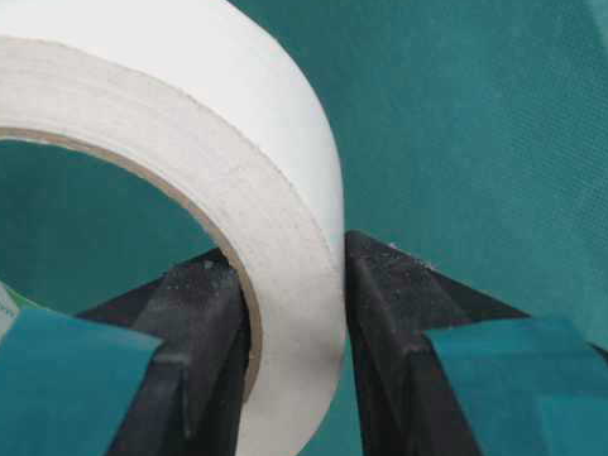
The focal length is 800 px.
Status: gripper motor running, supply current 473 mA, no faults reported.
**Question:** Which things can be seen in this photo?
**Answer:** A white roll of tape, a green cloth surface and a gripper with black and teal fingers.

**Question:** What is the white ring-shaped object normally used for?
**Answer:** Sticking or sealing things

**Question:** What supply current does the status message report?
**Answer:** 473 mA

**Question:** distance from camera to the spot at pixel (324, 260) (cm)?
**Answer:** It's roughly 12.6 cm from the lens.

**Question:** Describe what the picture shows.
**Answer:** A gripper's black and teal fingers are positioned on either side of the rim of a white tape roll over a green cloth surface.

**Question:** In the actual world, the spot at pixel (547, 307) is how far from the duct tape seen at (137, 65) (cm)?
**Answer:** About 16.3 cm.

